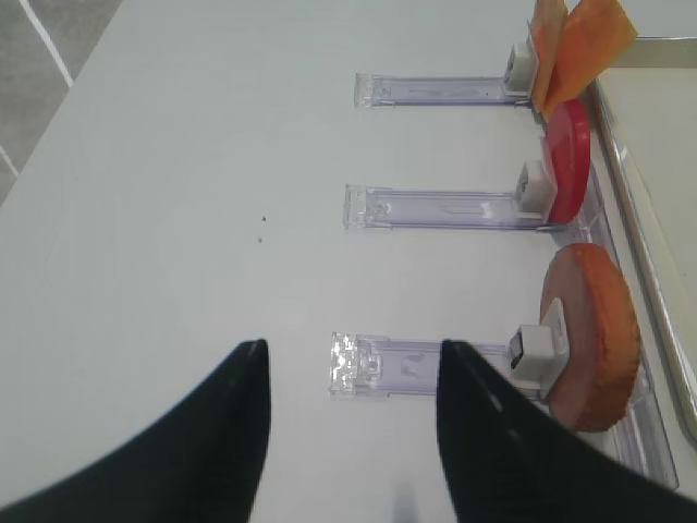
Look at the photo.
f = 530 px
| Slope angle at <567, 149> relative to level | 84° |
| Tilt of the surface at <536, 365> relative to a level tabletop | 85° |
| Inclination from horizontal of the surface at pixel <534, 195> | 89° |
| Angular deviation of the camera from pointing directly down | 34° |
